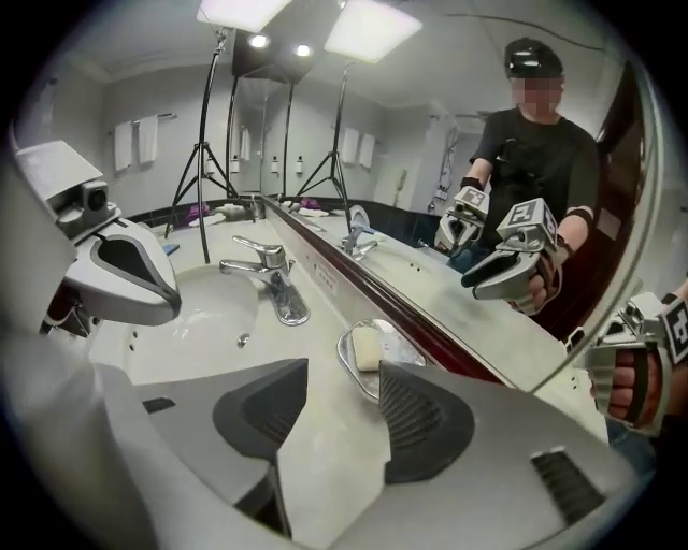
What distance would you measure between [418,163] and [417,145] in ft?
0.680

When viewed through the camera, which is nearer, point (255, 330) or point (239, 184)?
point (255, 330)

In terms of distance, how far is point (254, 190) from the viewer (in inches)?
53.84

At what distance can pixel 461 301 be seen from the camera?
46.6 centimetres

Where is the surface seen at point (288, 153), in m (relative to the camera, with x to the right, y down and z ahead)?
(-0.526, -1.135, 1.208)

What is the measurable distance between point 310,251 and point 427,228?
2.123 metres

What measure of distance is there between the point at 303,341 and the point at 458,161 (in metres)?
2.480

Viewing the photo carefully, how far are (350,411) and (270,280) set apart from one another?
0.311 meters

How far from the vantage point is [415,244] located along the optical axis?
2.115 metres

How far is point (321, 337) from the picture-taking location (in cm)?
29.2

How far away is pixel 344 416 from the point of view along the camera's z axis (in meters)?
0.181

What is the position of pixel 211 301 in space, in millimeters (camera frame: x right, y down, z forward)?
(-419, 73, 412)

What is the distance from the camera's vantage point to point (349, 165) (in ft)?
5.123

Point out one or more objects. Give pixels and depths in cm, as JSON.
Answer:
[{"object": "shiny metal soap dish", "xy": [350, 371], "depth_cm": 16.5}]

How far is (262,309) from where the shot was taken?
1.076 ft

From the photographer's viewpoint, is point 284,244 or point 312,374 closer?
point 312,374

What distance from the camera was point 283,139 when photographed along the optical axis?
113.1cm

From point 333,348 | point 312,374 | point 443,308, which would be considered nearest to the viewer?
point 312,374
